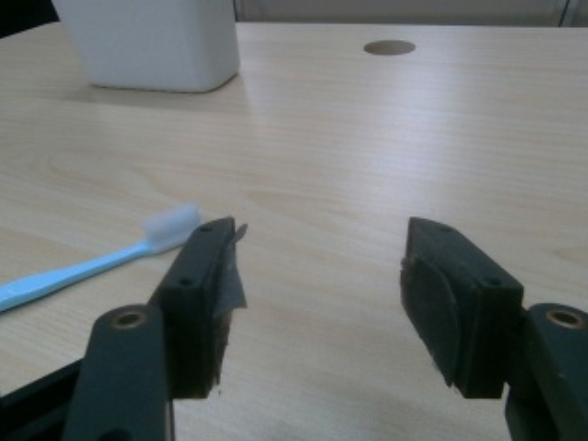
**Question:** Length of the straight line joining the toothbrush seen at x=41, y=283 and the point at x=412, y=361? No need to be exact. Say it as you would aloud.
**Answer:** six inches

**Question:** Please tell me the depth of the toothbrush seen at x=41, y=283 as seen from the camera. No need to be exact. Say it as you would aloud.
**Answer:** seven inches

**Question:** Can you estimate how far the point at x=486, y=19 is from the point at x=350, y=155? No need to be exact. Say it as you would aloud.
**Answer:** fifty-eight inches

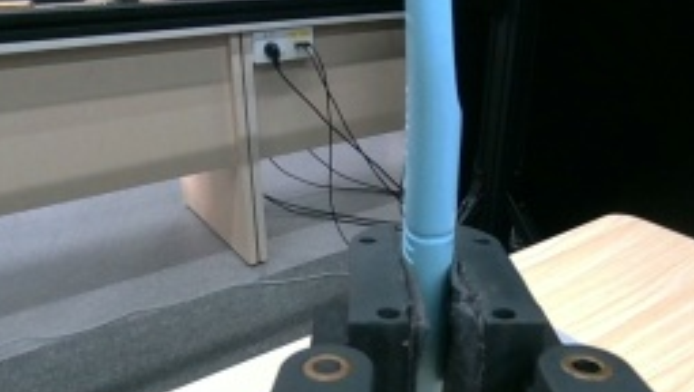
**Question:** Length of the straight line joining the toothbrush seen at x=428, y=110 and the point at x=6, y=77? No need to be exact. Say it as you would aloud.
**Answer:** fifty-four inches

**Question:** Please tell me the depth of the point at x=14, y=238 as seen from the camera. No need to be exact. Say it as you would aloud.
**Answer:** seventy-eight inches

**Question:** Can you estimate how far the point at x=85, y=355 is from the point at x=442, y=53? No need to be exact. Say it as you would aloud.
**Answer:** sixty-one inches

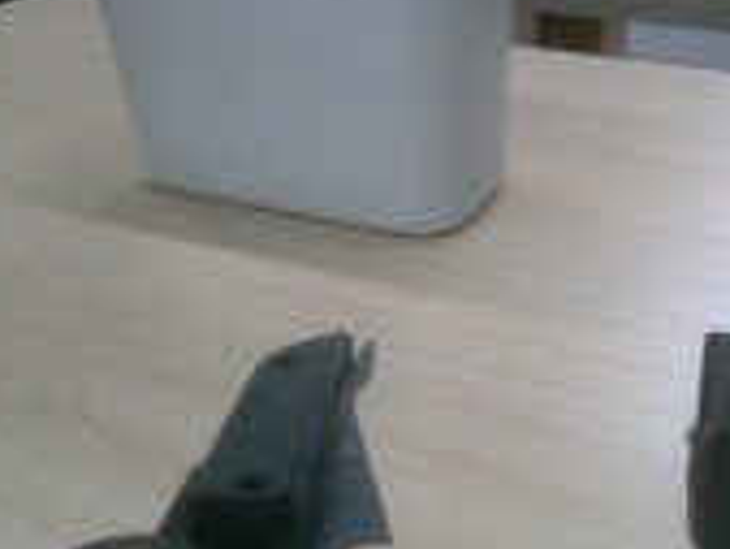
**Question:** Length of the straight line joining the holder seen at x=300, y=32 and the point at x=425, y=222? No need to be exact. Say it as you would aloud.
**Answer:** three inches

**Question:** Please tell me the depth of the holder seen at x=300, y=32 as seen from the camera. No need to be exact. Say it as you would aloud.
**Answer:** twelve inches

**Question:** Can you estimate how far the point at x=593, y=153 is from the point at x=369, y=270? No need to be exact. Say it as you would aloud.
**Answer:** five inches

